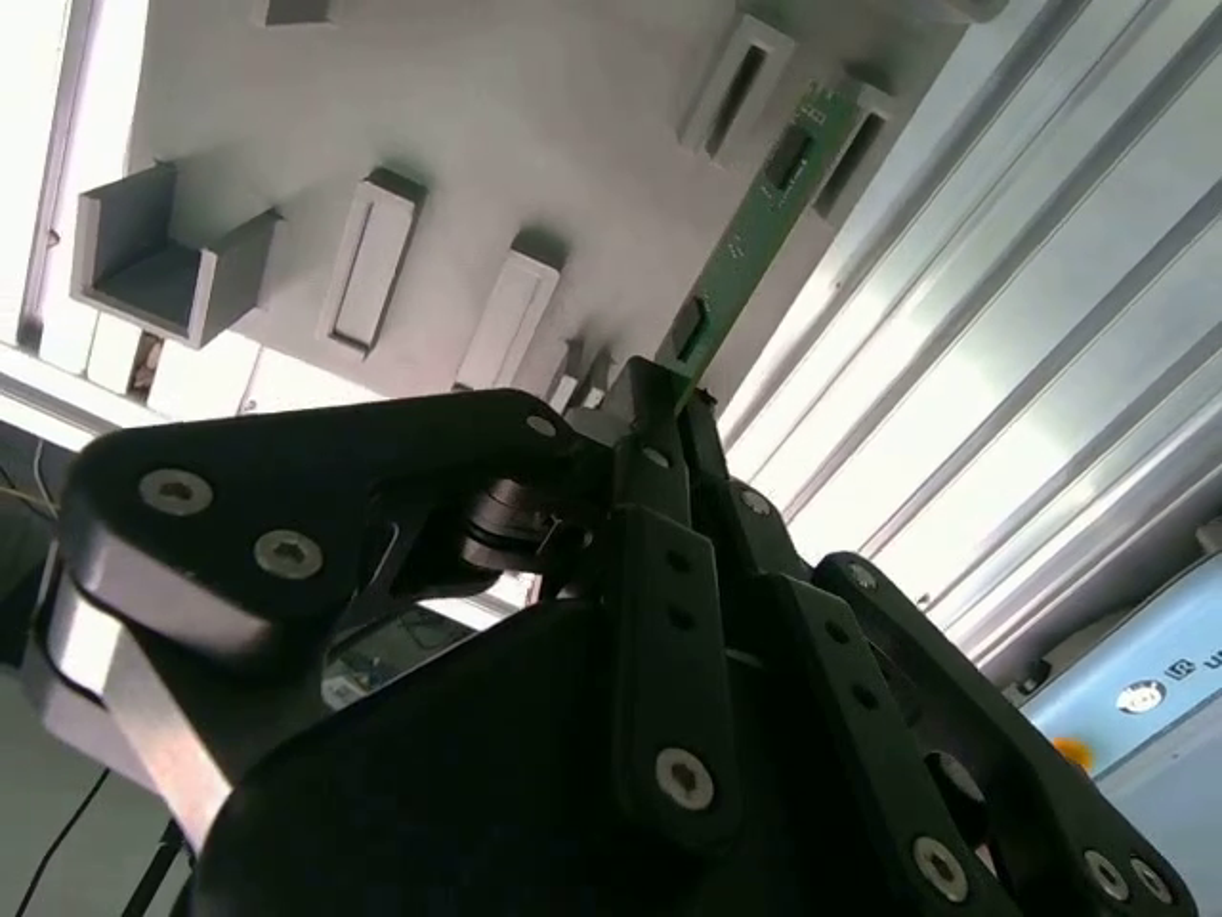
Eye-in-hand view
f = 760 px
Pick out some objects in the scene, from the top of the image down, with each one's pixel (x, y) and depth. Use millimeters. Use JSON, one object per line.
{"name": "gray slotted block", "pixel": [753, 60], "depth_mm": 194}
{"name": "gray slotted block", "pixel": [375, 243], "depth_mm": 234}
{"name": "gray slotted block", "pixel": [128, 264], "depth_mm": 227}

